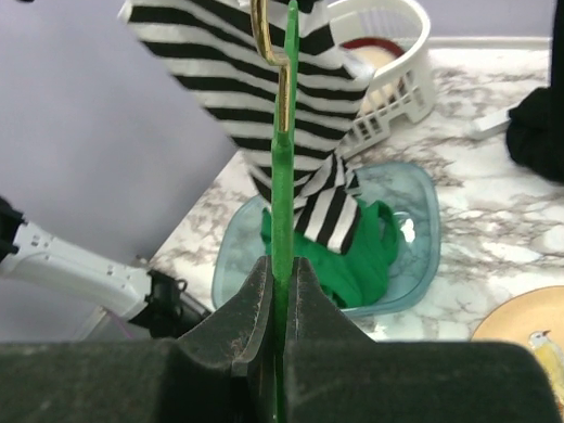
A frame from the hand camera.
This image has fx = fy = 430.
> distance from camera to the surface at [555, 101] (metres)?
approx. 0.477 m
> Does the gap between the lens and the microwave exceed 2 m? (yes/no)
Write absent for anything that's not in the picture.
absent
